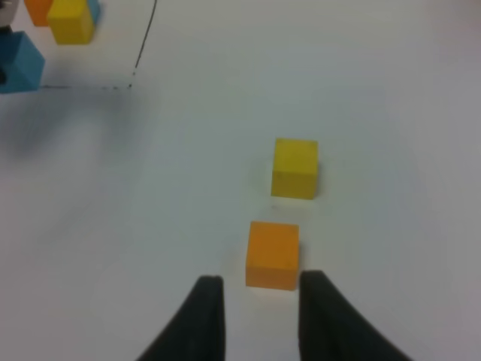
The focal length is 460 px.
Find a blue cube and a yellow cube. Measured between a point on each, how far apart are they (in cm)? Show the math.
Blue cube: pixel (16, 62), depth ≈ 38.3 cm
Yellow cube: pixel (294, 167), depth ≈ 41.4 cm
Difference across the image ≈ 24.9 cm
Depth difference = 41.4 - 38.3 = 3.1 cm
Total distance = √(difference across the image² + depth difference²) = √(24.9² + 3.1²) = 25.1 cm
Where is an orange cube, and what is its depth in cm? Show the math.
Location: (271, 254)
Opposite edges: (270, 288), (275, 223)
Size in pixels = √((275 - 270)² + (288 - 223)²) = 65 px
Actual size ≈ 5.3 cm
Distance = focal length · actual size / size in pixels = 460 · 5.3 / 65 = 37.5 cm
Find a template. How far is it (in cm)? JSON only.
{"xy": [69, 19], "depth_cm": 56.7}
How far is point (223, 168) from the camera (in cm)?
46.4
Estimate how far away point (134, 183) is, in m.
0.45
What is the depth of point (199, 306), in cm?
9.8
